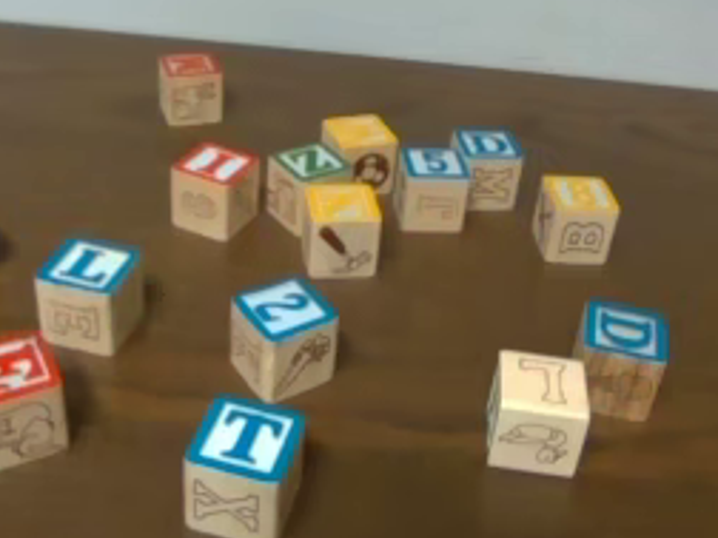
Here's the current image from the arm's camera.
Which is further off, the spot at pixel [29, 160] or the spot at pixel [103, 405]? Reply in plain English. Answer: The spot at pixel [29, 160], it's more distant.
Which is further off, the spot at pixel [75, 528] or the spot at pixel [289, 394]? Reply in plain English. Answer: The spot at pixel [289, 394], it's more distant.
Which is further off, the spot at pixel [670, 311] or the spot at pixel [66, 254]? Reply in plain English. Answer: The spot at pixel [670, 311], it's more distant.
